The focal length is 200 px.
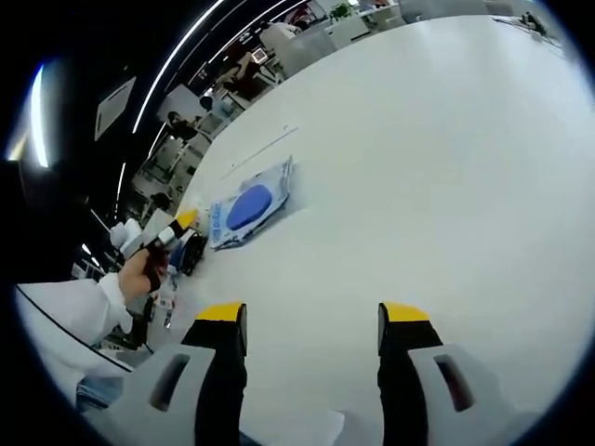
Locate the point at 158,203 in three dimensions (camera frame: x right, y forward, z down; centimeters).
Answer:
(-377.4, 386.5, -33.4)

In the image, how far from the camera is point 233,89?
1.89m

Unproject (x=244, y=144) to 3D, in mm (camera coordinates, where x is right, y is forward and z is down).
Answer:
(-208, 577, -231)

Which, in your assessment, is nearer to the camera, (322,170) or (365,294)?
(365,294)

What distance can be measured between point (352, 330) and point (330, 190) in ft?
0.55

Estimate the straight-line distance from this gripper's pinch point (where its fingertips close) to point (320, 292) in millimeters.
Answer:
62

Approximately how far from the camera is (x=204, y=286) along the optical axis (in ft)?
1.06

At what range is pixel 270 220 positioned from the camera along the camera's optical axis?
29.1 centimetres

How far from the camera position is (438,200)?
0.16 m

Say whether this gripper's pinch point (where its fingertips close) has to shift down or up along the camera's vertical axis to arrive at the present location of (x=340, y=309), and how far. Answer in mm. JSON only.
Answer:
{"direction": "down", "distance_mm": 31}

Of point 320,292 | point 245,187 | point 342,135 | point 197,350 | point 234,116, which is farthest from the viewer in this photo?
point 234,116

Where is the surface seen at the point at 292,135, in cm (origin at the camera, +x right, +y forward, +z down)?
(-3.5, 39.5, -17.4)

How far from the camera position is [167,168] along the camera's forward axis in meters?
4.17

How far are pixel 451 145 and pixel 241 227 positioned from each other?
332 millimetres

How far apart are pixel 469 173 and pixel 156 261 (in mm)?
493

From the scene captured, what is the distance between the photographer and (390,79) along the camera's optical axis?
0.981ft

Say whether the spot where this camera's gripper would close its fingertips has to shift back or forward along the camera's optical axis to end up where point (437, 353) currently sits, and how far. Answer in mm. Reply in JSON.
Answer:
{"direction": "back", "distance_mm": 79}

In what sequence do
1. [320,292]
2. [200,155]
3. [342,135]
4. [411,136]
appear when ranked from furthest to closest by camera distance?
[200,155], [342,135], [411,136], [320,292]

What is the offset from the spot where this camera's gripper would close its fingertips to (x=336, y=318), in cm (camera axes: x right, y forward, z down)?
(1.4, 3.5, 3.9)

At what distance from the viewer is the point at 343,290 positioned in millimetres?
173

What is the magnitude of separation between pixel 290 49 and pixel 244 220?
1.55 metres

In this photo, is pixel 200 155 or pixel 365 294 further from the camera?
pixel 200 155

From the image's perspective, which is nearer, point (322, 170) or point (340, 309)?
point (340, 309)

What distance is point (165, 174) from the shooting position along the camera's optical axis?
13.701 feet

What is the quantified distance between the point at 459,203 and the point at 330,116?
28.9 cm

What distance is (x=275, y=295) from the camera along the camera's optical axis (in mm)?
217

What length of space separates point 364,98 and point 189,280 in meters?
0.54
